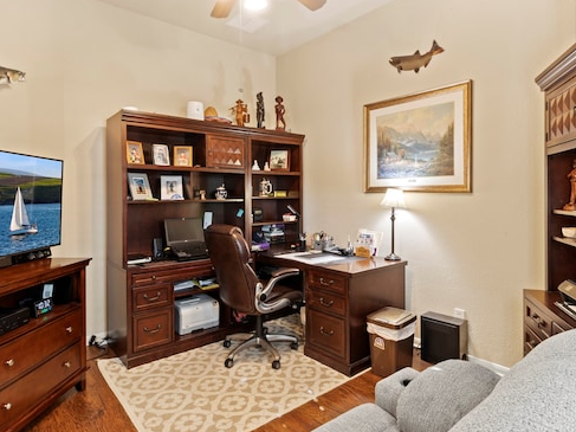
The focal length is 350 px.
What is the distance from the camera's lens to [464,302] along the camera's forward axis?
2.78 m

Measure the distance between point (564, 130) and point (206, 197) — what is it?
2.91 m

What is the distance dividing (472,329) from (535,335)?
0.67m

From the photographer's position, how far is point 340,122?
3647 millimetres

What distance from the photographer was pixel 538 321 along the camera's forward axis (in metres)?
2.05

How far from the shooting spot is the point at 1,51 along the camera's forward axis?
2449mm

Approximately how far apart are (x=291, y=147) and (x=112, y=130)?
1876 mm

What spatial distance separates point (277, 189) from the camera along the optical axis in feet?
13.8

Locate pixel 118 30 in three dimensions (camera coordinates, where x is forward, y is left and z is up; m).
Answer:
(3.19, 1.57, 1.72)

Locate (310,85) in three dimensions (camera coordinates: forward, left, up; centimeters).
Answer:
(394, -25, 147)

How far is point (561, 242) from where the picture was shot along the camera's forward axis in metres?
2.11

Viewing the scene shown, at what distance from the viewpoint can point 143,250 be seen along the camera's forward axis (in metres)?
3.28

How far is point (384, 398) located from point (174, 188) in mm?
2652

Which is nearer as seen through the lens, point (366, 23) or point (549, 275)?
point (549, 275)

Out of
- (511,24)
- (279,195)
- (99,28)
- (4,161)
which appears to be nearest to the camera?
(4,161)

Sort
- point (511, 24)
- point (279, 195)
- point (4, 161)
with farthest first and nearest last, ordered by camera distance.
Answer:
point (279, 195) → point (511, 24) → point (4, 161)

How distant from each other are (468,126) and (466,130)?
0.12ft

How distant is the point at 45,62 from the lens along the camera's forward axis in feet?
9.07

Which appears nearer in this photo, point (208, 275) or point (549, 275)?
point (549, 275)

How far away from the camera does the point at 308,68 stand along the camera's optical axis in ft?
13.0

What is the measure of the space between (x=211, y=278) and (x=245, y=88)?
2257mm

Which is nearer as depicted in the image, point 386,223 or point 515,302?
point 515,302

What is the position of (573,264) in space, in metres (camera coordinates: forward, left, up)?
(2.19, -1.74, -0.30)
